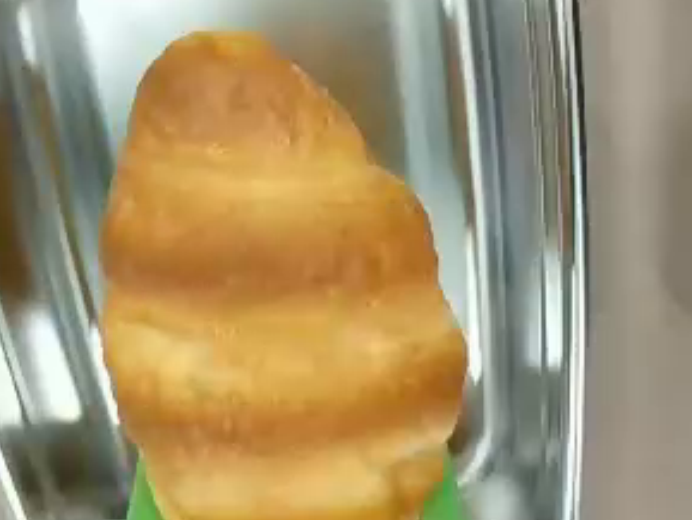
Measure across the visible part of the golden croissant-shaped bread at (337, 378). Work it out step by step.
Actual size ~ 4.4 cm
Edges: (126, 428), (462, 350)
Apparent size = sqrt((462 - 126)**2 + (428 - 350)**2) = 345 px
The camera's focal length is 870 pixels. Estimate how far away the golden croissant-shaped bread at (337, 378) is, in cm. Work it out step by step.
Distance = focal length * actual size / apparent size = 870 * 4.4 / 345 = 11.1 cm
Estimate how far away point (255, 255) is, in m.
0.102
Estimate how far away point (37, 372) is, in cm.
20.2
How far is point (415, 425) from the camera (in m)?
0.105
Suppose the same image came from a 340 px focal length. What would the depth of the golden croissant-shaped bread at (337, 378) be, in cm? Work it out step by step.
Distance = focal length * actual size / apparent size = 340 * 4.4 / 345 = 4.3 cm
